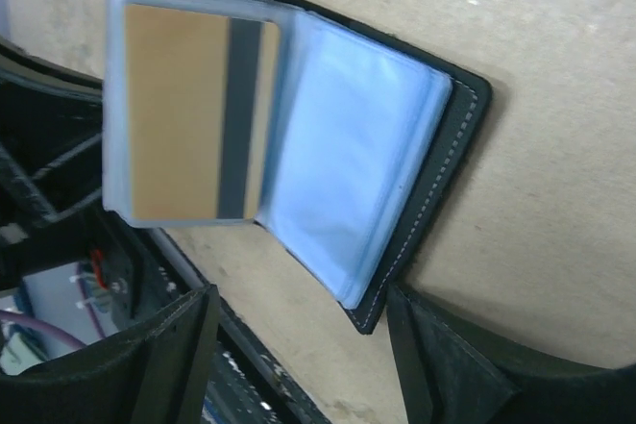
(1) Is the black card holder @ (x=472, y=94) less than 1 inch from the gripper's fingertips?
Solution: no
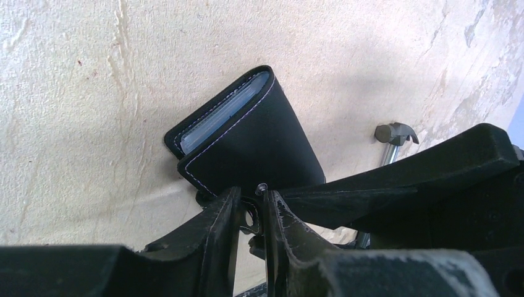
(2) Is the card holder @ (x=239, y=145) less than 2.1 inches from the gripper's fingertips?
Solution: yes
